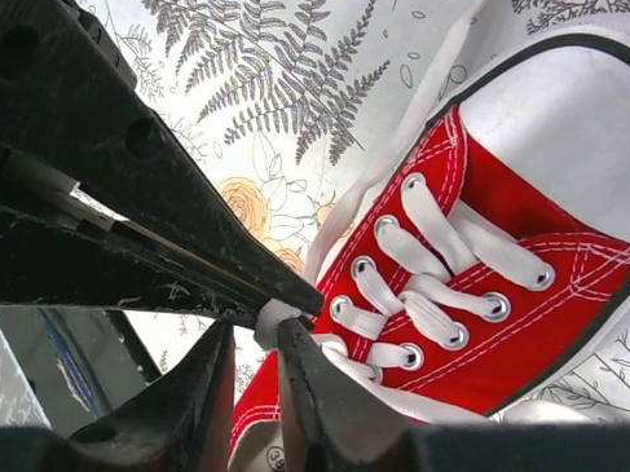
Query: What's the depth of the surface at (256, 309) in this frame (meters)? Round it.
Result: About 0.14 m
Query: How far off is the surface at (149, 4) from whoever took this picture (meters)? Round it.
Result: About 0.31 m
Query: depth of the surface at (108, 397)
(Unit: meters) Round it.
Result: About 0.36 m
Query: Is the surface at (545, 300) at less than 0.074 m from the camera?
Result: No
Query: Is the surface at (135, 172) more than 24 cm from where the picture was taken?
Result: No
